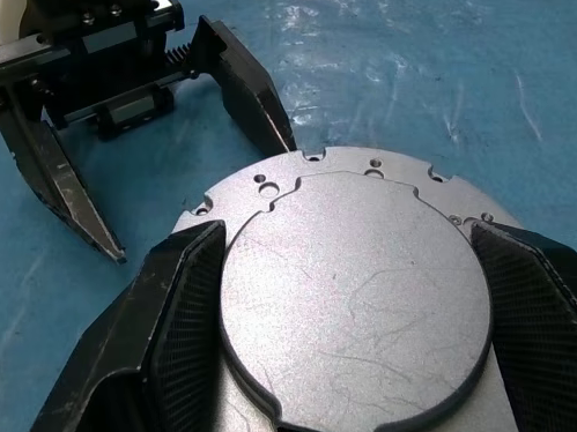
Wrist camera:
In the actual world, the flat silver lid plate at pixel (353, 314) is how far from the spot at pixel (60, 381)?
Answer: Roughly 48 mm
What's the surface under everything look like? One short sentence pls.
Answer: It's a blue surface with some scuffs and shiny spots.
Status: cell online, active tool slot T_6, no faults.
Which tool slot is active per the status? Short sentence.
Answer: The active tool slot is T_6.
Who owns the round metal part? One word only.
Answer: Unknown
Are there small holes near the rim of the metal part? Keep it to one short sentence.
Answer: Yes, there are several small holes near its rim.
